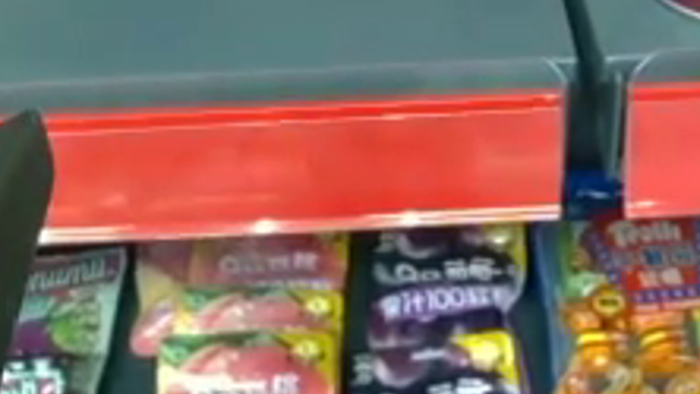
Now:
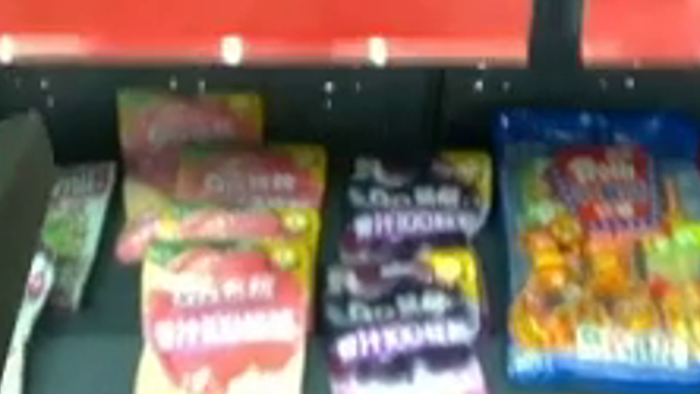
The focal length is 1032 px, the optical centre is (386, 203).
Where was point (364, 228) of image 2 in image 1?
[391, 309]
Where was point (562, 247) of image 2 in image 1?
[605, 322]
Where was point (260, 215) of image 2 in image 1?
[280, 301]
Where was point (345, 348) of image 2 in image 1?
out of view
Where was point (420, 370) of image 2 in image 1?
out of view
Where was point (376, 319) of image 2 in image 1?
out of view
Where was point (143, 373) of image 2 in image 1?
out of view
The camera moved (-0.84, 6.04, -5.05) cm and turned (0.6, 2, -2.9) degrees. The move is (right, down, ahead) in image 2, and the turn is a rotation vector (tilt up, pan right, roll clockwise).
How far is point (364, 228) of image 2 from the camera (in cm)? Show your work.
Same point in image 1: (391, 309)
Lens distortion: small
With the camera's turn undone = (391, 309) rotated by (-0.6, -2, 2.9) degrees = (349, 319)
Shift in y = 319 - 228 = 91 px
Pixels from centre = 319 - 203 = 116 px
Depth = (focal length * move down - pixels from centre * move ahead) / shift = (1032 * 6.04 - 116 * (-5.05)) / 91 = (6233.28 - (-585.8)) / 91 = 6819.08 / 91 = 74.9 cm
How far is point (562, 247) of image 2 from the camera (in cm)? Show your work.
Same point in image 1: (605, 322)
Lens distortion: small
With the camera's turn undone = (605, 322) rotated by (-0.6, -2, 2.9) degrees = (561, 342)
Shift in y = 342 - 247 = 95 px
Pixels from centre = 342 - 203 = 139 px
Depth = (focal length * move down - pixels from centre * move ahead) / shift = (1032 * 6.04 - 139 * (-5.05)) / 95 = (6233.28 - (-701.95)) / 95 = 6935.23 / 95 = 73.0 cm
